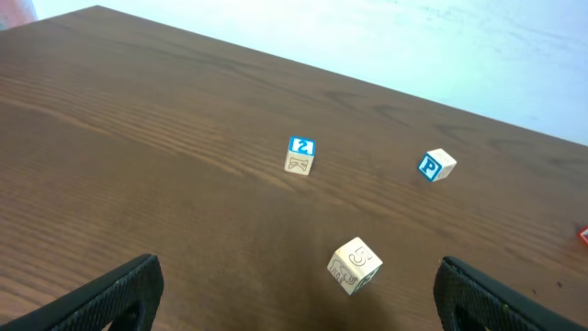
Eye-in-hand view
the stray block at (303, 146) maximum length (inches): 1.6
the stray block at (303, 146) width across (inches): 1.1
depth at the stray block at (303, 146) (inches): 13.2
